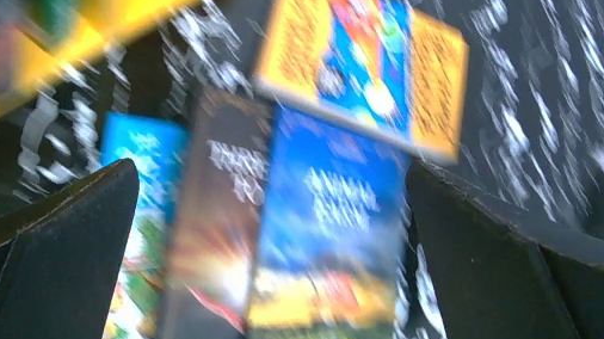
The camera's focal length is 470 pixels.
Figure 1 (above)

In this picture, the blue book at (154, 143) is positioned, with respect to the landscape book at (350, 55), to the left.
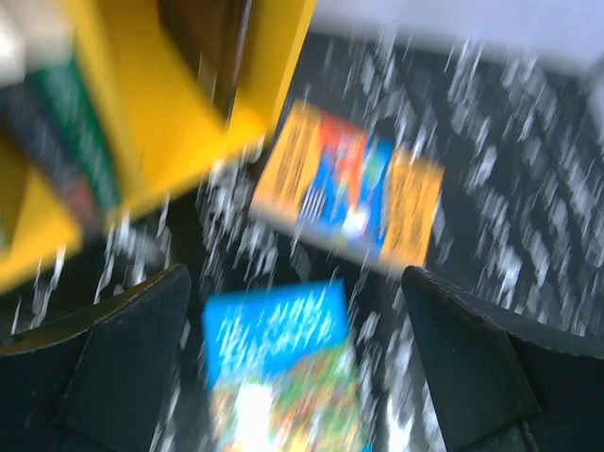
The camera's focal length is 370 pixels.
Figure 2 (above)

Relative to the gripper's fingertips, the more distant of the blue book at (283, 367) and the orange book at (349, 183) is the orange book.
